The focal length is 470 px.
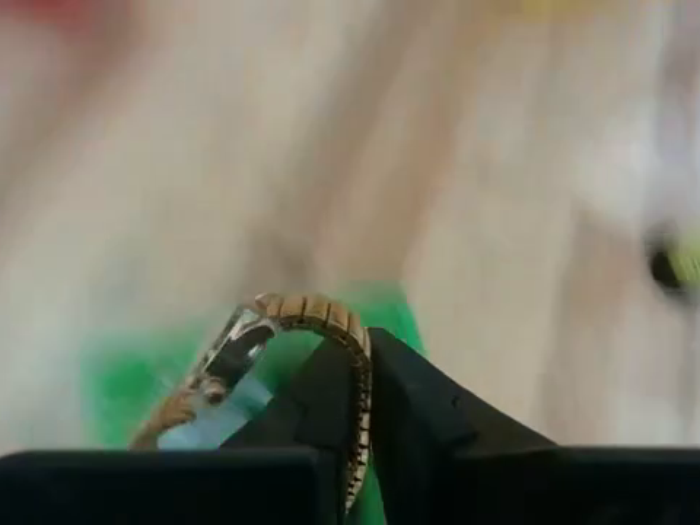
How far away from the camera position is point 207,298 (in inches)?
8.74

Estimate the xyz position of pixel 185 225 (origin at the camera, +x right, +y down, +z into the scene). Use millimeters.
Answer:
(-82, -19, 231)

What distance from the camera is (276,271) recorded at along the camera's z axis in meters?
0.238

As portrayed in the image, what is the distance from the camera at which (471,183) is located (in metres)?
0.298

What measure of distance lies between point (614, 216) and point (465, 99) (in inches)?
4.98

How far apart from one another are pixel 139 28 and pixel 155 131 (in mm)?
69

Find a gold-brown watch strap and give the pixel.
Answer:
[286,323]

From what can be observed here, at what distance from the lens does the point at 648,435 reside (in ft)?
0.902

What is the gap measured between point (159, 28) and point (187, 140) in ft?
0.250

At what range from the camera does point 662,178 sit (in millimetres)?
356

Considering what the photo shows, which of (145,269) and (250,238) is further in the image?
(250,238)

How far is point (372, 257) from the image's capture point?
10.17 inches

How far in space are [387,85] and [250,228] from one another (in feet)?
0.448

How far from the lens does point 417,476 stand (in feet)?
0.220

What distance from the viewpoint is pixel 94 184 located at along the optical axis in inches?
8.77

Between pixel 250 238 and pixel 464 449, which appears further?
pixel 250 238

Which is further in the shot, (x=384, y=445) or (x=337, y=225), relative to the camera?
(x=337, y=225)

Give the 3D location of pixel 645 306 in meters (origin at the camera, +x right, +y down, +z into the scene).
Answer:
(0.185, 0.028, 0.308)
